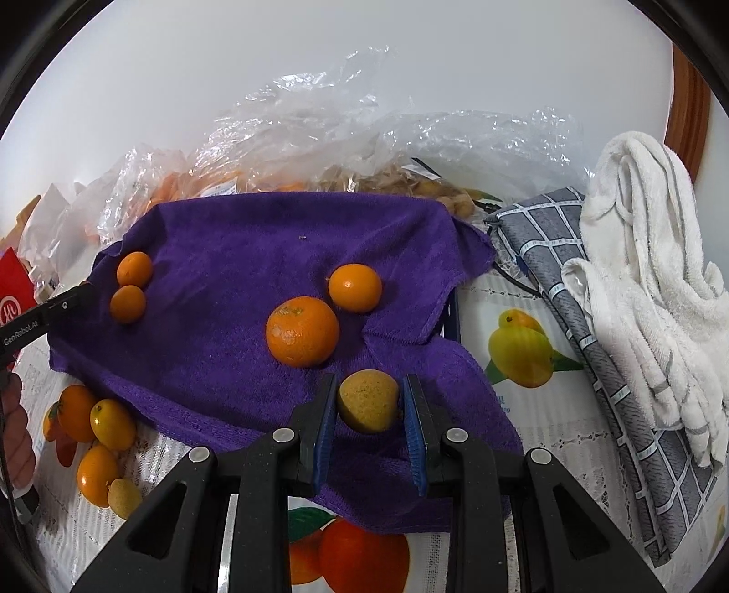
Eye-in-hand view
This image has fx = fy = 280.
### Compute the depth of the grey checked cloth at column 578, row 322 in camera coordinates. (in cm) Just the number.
14.6

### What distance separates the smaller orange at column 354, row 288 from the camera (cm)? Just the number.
16.6

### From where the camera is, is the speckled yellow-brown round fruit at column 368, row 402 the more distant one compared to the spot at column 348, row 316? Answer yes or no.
no

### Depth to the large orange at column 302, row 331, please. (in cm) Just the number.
14.0

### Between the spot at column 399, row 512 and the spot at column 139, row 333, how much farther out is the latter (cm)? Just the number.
7.5

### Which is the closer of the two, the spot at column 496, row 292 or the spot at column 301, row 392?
spot at column 301, row 392

